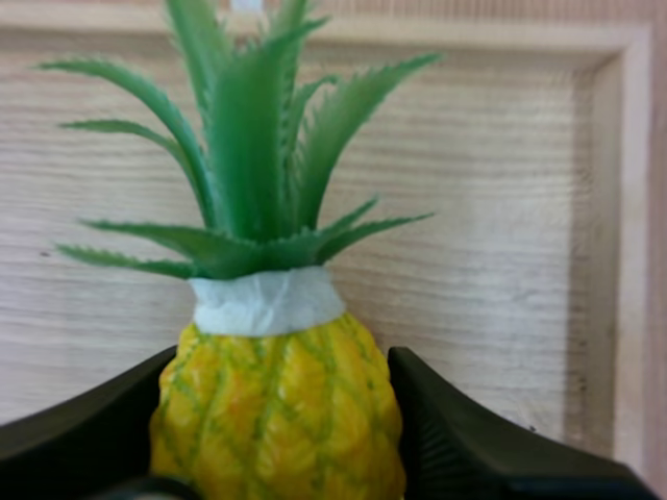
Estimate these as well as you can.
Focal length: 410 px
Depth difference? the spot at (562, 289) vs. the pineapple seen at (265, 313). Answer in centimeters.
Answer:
5.2 centimetres
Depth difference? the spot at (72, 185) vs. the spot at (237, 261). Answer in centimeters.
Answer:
5.7 centimetres
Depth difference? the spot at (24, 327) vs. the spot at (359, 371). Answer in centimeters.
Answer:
5.4 centimetres
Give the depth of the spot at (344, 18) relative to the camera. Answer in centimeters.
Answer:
12.4 centimetres
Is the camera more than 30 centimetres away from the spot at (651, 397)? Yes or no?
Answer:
No
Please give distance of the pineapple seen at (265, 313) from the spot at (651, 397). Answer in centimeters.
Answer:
14.2 centimetres
